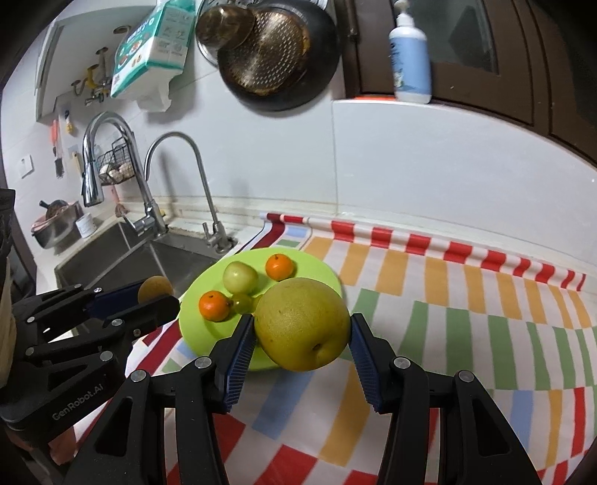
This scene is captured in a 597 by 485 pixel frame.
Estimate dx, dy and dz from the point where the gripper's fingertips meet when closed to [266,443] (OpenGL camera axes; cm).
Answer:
(-3.4, -13.5, -3.0)

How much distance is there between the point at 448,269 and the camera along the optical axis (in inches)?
12.77

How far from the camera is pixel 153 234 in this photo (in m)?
0.575

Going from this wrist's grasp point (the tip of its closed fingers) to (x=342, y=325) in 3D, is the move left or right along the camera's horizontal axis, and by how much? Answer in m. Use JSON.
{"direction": "right", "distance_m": 0.018}

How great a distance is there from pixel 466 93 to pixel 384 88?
0.493 ft

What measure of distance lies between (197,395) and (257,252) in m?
0.330

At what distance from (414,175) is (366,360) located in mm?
324

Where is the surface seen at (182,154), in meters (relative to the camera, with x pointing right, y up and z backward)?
(-0.311, 0.266, -0.499)

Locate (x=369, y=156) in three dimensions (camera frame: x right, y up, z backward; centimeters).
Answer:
(10.8, 16.0, -33.2)

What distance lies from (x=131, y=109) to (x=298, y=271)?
2.459 ft

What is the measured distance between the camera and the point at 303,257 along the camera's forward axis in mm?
360

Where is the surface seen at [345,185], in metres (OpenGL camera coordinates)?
(0.076, 0.123, -0.380)

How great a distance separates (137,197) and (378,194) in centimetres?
90.2

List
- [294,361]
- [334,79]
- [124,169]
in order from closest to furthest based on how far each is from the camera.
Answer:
[294,361] → [334,79] → [124,169]

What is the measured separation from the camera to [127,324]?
98mm

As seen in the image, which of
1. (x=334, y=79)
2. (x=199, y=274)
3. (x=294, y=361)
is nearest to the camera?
(x=294, y=361)

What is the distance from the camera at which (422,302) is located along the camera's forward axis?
0.281 m

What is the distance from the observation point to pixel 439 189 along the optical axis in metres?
0.308

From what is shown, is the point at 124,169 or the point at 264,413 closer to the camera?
the point at 264,413

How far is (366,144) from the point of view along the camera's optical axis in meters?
0.321

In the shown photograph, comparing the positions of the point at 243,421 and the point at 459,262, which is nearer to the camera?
the point at 243,421

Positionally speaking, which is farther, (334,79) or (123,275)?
(123,275)

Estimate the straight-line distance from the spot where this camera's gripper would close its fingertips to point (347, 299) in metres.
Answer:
0.185

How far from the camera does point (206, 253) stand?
0.468 meters

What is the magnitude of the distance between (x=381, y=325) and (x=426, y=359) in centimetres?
7.1

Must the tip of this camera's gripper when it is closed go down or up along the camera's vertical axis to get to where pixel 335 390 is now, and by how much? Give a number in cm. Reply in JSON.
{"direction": "down", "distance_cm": 9.7}

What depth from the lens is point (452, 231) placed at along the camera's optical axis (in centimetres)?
32.9
